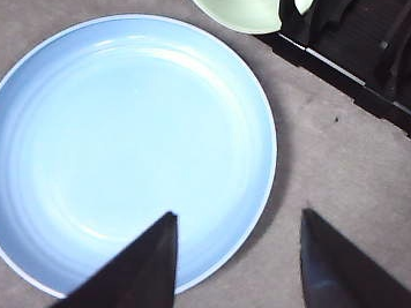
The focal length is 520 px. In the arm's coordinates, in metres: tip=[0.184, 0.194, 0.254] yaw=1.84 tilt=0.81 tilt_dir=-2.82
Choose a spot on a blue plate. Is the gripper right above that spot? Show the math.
Blue plate: at (123, 150)
Going straight down, the gripper lands at: (253, 303)
Offset right in the picture ≈ -0.092 m
Offset up in the picture ≈ 0.100 m
Picture right, in the arm's axes = (cos(yaw), sin(yaw)) = (cos(1.84), sin(1.84)) = (-0.266, 0.964)
Picture up, in the arm's axes = (-sin(yaw), cos(yaw)) = (-0.964, -0.266)
Move = offset right × picture right + offset up × picture up = -0.092 × (-0.266, 0.964) + 0.100 × (-0.964, -0.266) = (-0.072, -0.115) m
New position = tip + move = (0.184, 0.194) + (-0.072, -0.115) = (0.112, 0.079) m
Distance to move = √((-0.072)² + (-0.115)²) = 0.136 m
Lined up (within 0.02 m)? 0.136 ≥ 0.02, so no
